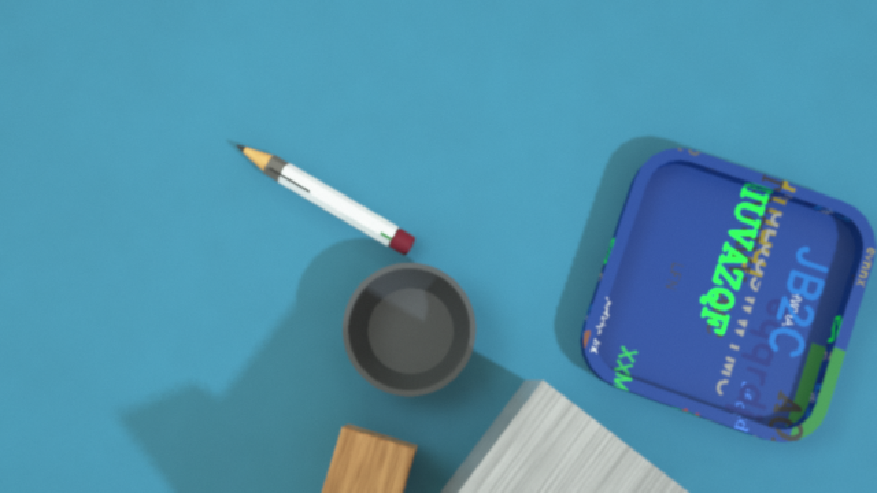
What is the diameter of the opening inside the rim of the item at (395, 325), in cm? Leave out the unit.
5.3
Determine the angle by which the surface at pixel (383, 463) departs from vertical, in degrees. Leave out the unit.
90
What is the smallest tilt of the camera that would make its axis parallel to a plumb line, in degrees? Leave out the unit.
7
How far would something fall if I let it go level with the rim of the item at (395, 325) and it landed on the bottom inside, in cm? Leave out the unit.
2.0
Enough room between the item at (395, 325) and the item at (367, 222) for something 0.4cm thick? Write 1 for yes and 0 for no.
1
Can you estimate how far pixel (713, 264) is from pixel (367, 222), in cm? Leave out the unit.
15.7
